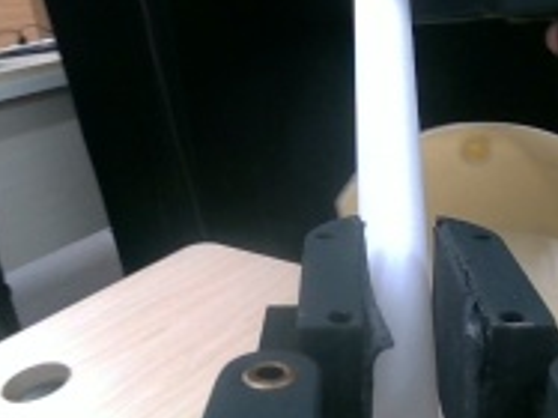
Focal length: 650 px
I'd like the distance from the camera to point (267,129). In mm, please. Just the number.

1387

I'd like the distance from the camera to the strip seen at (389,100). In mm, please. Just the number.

126

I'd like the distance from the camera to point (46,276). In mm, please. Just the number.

1814

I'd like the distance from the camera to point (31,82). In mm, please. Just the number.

1749

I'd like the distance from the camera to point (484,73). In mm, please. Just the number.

1036

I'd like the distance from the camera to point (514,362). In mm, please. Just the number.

75

